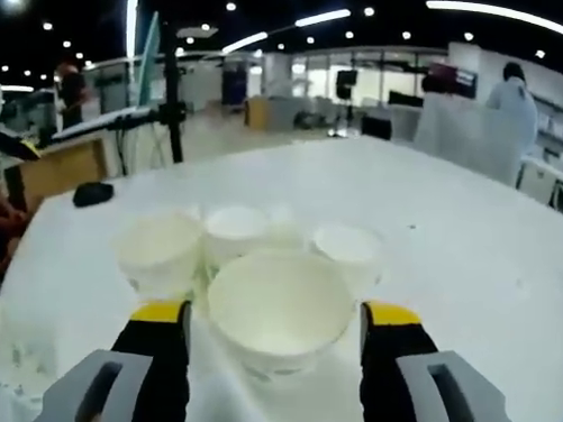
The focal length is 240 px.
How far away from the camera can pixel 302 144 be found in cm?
78.4

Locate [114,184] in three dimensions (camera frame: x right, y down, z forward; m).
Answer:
(-0.376, -0.055, 0.440)

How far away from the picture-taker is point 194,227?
0.550 feet

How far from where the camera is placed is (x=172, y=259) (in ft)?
0.45

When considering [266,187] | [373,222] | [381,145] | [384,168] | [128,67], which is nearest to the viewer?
[373,222]

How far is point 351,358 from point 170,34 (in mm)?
762

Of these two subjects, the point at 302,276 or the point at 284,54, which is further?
the point at 284,54

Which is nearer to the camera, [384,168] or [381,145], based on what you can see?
[384,168]

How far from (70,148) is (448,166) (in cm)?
213.6

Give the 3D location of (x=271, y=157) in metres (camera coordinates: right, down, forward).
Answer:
(-0.026, -0.141, 0.620)

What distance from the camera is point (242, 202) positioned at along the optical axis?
38.6cm

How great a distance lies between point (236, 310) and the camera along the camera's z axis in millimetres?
104

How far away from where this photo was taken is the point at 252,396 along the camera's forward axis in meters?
0.13

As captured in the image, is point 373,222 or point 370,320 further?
point 373,222

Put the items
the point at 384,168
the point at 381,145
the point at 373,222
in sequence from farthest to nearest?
the point at 381,145 → the point at 384,168 → the point at 373,222

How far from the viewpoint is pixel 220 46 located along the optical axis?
4695 millimetres

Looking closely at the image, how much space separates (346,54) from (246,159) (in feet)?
19.45

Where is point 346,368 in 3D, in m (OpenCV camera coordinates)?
(0.050, 0.120, 0.147)

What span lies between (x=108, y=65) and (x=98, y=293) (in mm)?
6549

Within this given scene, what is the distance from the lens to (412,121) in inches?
59.42

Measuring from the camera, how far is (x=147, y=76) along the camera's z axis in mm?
424

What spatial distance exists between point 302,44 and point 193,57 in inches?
105.25

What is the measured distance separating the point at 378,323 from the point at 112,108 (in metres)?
6.56
